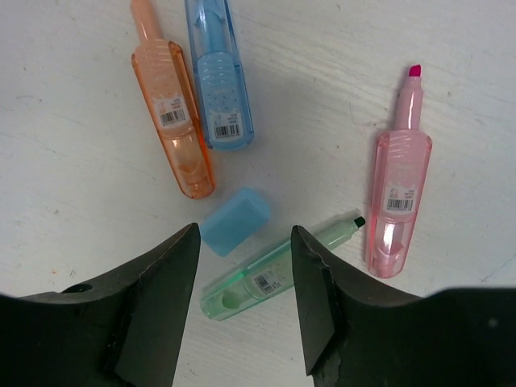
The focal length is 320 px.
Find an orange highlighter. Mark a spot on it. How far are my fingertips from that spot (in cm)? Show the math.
Where the fingertips would meet: pixel (244, 233), depth: about 14.9 cm
Orange highlighter: pixel (158, 60), depth: about 15.9 cm
Forward = object depth - fingertip depth = 15.9 - 14.9 = 1.0 cm
Right of the fingertips: about -4.4 cm
Down from the fingertips: about -8.7 cm
Total distance = sqrt(forward^2 + right^2 + down^2) = sqrt(1.0^2 + (-4.4)^2 + (-8.7)^2) = 9.8 cm
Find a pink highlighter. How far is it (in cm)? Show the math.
Pixel: (404, 148)
Opposite edges: (389, 277), (413, 66)
Size in the image = sqrt((413 - 389)^2 + (277 - 66)^2) = 212 px
True size: about 11.5 cm
Depth = focal length * true size / size in the image = 320 * 11.5 / 212 = 17.4 cm
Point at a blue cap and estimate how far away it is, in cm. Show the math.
Pixel: (246, 213)
Opposite edges: (208, 245), (262, 198)
Size in the image = sqrt((262 - 208)^2 + (245 - 198)^2) = 72 px
True size: about 4.2 cm
Depth = focal length * true size / size in the image = 320 * 4.2 / 72 = 18.7 cm
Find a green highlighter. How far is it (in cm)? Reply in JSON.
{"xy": [264, 276], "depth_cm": 18.9}
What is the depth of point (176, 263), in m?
0.110
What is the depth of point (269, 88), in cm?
17.0
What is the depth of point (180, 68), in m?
0.161
